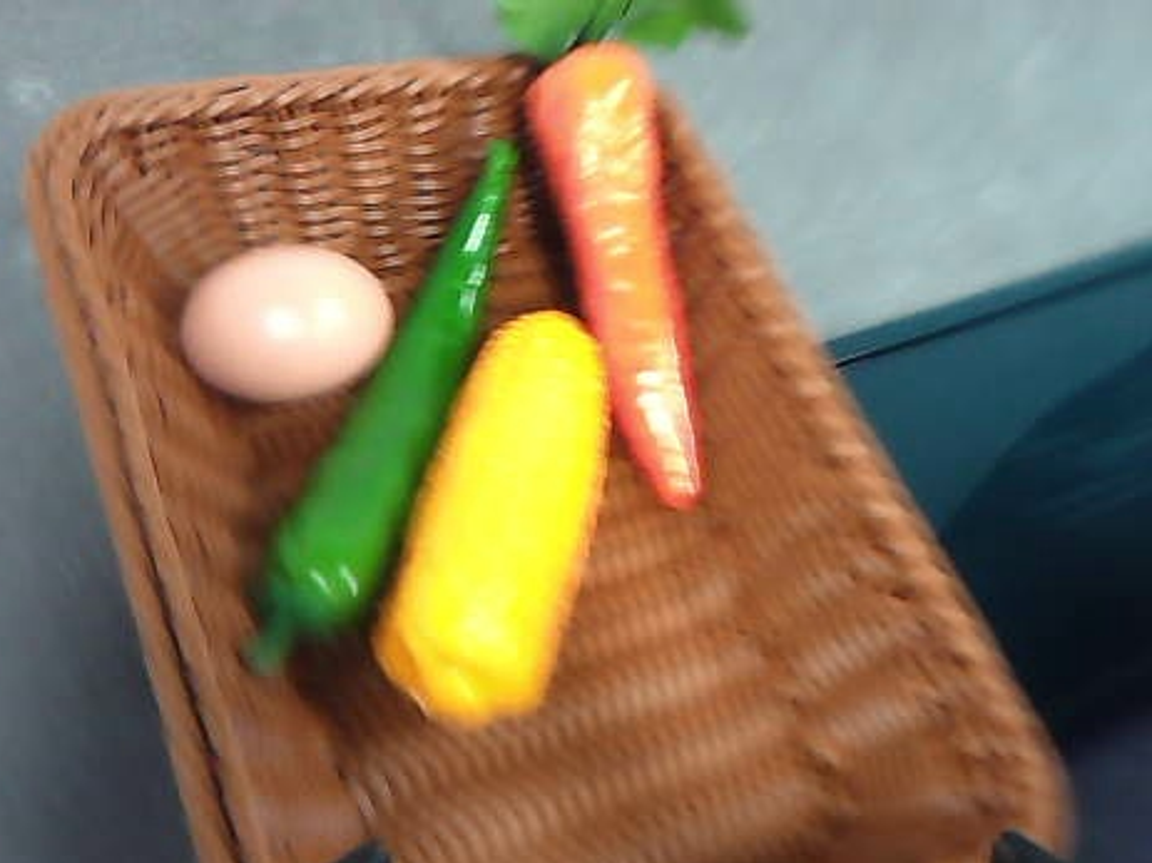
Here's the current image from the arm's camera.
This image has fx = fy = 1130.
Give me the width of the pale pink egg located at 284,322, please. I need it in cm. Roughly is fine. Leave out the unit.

6

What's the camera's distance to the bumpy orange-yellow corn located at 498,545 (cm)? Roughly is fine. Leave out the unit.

30

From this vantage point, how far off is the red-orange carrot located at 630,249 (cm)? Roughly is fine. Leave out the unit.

35

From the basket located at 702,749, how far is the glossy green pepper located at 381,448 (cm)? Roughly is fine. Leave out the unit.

13

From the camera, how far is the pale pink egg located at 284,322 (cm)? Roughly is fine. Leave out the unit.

33

